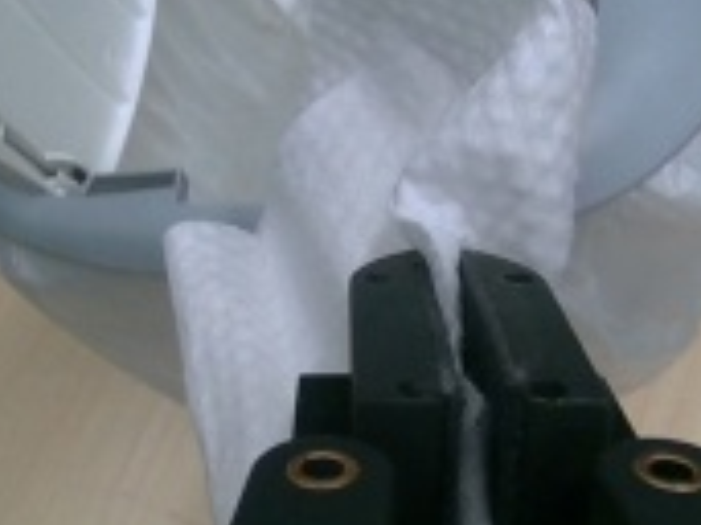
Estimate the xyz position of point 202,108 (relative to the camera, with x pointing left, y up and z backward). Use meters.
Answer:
(0.052, 0.055, -0.318)

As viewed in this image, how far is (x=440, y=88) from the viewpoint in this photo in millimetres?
150

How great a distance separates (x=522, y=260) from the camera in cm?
12.9

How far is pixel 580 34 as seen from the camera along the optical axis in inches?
4.79

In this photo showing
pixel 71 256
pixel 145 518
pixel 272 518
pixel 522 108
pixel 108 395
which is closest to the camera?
pixel 272 518

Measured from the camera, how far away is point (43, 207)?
0.662ft

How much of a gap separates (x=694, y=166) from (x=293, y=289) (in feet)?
0.312

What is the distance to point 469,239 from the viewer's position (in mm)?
127

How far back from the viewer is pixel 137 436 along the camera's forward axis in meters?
0.441

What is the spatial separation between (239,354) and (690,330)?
154 millimetres

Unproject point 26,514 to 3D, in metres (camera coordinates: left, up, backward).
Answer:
(0.157, -0.123, -0.433)

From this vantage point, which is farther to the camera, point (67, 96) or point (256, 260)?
point (67, 96)

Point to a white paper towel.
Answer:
(436, 125)

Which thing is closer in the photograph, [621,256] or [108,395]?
[621,256]

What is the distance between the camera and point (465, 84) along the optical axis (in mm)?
146

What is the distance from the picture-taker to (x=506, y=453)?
0.267ft

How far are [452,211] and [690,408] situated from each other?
1.051 feet
